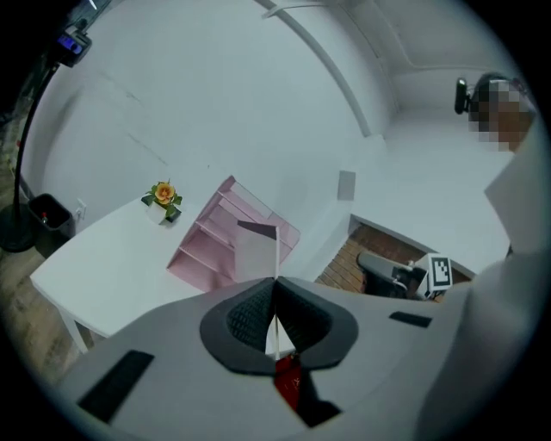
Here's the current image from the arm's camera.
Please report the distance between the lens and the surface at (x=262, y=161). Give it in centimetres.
65.6
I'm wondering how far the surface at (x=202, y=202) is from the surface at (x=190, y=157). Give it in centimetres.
22.6
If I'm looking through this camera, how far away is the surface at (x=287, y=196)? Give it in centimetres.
79.4
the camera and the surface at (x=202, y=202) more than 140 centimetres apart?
Nope
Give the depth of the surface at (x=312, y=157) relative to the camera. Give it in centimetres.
77.3
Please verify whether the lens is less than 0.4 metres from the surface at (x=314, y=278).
Nope
